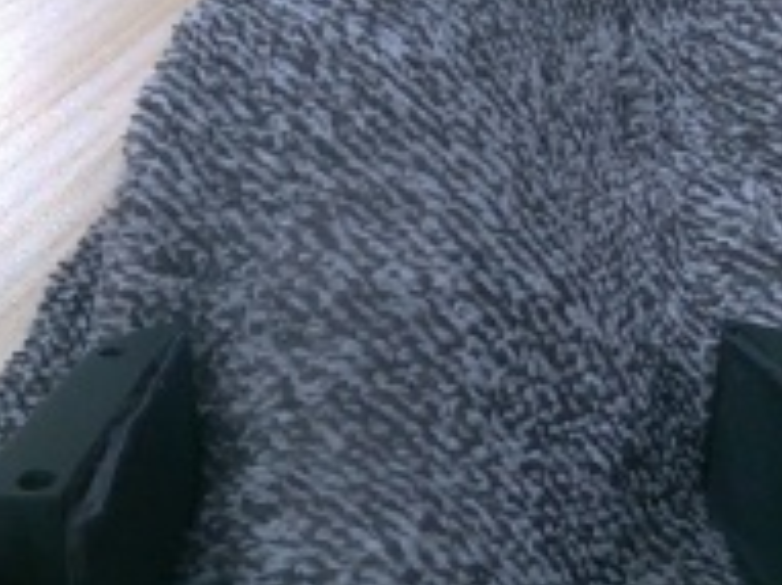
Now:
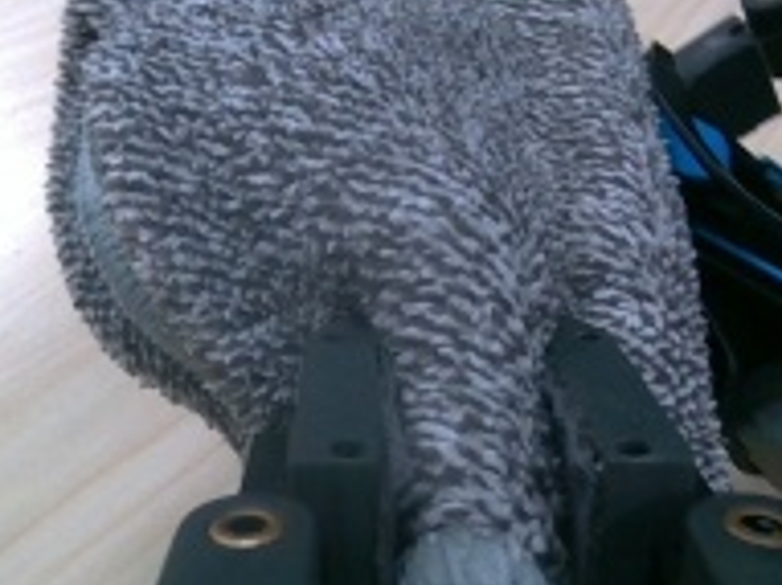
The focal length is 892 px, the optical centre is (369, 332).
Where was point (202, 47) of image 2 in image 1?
moved
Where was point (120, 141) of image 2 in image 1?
moved
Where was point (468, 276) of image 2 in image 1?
moved
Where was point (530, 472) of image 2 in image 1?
moved
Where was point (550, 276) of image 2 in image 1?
moved
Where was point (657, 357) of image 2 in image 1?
moved
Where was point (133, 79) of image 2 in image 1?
moved
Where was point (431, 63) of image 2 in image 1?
moved
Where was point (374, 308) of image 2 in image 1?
moved
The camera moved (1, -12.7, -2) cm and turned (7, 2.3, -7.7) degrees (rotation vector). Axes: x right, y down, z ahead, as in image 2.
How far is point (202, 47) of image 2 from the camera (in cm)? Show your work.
Same point in image 1: it moved, so can't triangulate
Depth by eye ≈ 10.9 cm
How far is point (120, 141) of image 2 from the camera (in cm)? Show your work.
Same point in image 1: it moved, so can't triangulate
Depth by eye ≈ 9.8 cm
